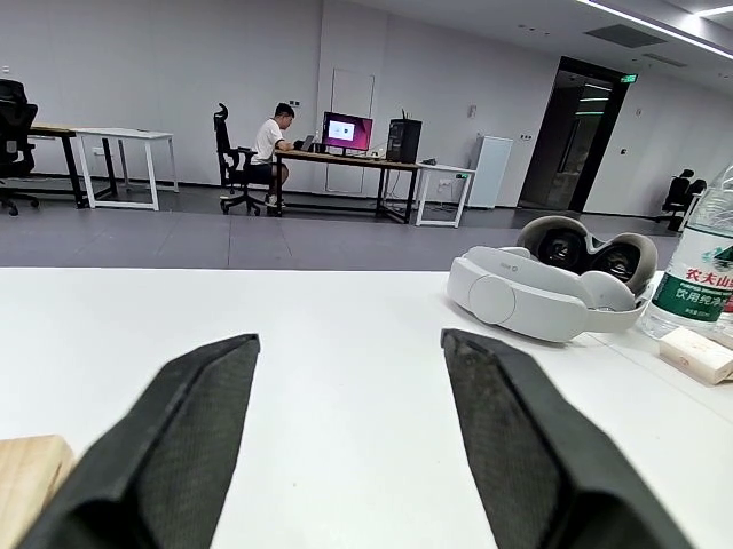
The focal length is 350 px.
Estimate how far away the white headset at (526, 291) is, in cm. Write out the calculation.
True size: about 18.9 cm
Endpoints: (451, 269), (632, 323)
Apparent size = sqrt((632 - 451)^2 + (323 - 269)^2) = 189 px
Depth = focal length * true size / apparent size = 350 * 18.9 / 189 = 35.0 cm
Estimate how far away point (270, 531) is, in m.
0.154
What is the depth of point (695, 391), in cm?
29.6
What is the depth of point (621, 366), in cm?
31.6
